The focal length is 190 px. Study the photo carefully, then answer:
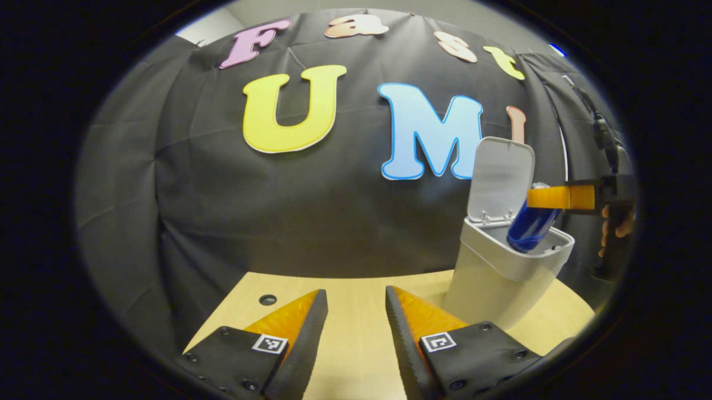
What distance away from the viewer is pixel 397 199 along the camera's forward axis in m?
0.54

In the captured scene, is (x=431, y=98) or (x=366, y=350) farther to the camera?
(x=431, y=98)

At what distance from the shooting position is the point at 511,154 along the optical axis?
33.3cm

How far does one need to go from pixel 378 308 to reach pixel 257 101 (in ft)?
2.67

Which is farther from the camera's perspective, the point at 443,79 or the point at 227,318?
the point at 443,79

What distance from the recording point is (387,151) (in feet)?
1.72

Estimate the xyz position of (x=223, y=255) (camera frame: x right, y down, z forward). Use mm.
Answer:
(-509, 236, 567)

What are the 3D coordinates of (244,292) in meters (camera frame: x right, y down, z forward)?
(-0.370, 0.340, 0.473)

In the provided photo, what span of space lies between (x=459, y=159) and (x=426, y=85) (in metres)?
0.31

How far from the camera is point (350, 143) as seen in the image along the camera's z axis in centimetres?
51.8

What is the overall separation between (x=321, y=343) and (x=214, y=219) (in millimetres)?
569

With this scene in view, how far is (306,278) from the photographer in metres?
0.59

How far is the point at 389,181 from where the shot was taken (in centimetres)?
53.7

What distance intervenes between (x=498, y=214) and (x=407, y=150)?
321mm

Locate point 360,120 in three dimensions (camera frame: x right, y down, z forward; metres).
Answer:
(0.012, -0.267, 0.509)

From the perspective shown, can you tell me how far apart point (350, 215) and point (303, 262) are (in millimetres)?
242

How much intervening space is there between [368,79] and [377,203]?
453mm

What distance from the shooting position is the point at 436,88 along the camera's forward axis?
49.8cm

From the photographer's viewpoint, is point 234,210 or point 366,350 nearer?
point 366,350

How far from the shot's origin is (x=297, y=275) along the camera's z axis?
0.59 metres

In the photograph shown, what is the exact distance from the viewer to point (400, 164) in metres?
0.52
